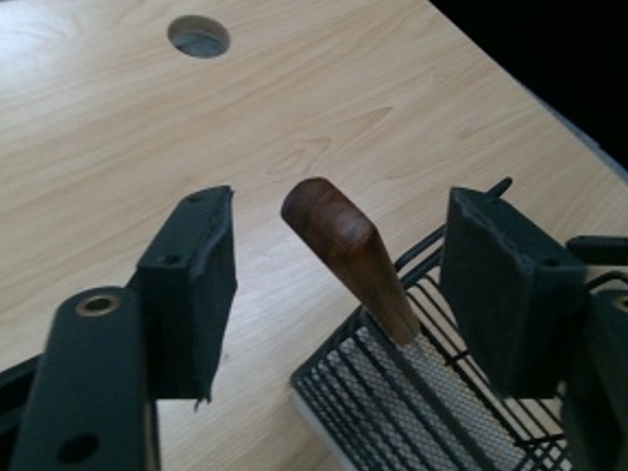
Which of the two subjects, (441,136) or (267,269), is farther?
(441,136)

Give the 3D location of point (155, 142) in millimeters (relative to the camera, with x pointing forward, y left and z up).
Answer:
(318, 107, 63)

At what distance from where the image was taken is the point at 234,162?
0.326 meters

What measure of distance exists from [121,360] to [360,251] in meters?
0.040

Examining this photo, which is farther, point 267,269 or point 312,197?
point 267,269

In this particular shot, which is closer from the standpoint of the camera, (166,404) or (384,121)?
(166,404)

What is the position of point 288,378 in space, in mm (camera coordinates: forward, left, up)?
(264, 14, -79)

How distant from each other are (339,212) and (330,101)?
0.319 meters

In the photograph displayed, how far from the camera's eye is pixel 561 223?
0.378 m

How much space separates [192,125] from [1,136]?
0.388ft

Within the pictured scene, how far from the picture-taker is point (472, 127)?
0.407 m

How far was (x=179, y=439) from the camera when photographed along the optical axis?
0.235 meters

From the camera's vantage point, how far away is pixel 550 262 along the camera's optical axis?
0.078m

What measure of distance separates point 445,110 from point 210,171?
216 mm

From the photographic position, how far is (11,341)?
0.777ft

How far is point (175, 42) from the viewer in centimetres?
36.9

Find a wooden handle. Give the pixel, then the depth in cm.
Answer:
(347, 256), 7.8 cm

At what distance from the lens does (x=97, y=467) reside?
0.155 feet
